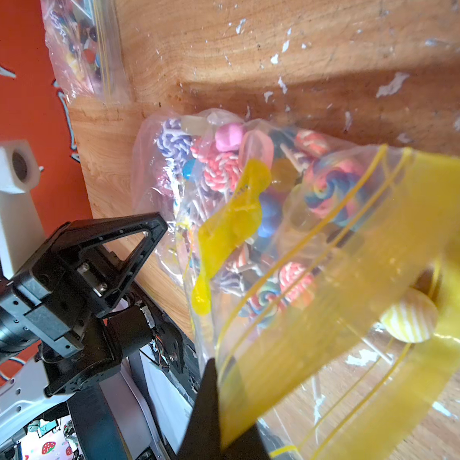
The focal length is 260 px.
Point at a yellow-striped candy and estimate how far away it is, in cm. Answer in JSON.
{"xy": [410, 318], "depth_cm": 10.1}
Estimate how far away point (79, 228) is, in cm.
21.3
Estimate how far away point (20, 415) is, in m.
0.33
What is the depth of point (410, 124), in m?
0.10
